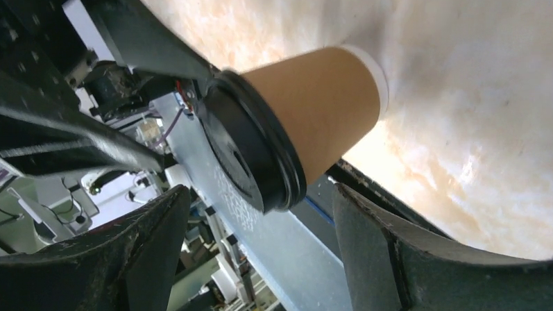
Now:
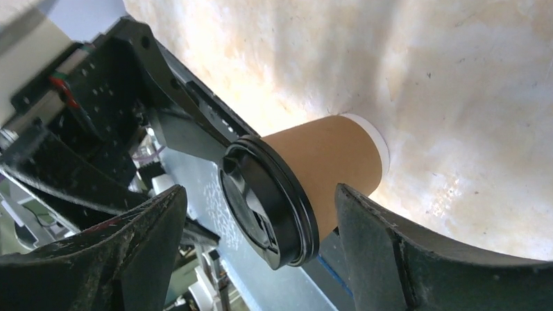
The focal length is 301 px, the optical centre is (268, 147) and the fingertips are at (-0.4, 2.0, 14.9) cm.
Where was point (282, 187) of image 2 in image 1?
[259, 124]
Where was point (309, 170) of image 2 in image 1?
[292, 107]
